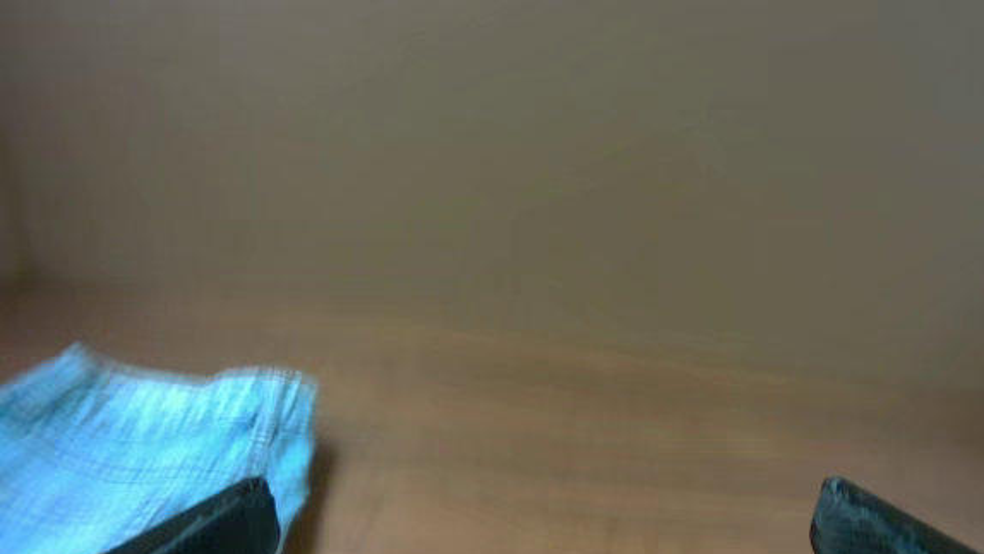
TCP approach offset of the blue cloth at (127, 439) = 21.4 cm.
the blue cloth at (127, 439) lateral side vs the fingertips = Left.
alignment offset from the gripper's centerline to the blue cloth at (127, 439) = Left 27.6 cm and down 16.3 cm.
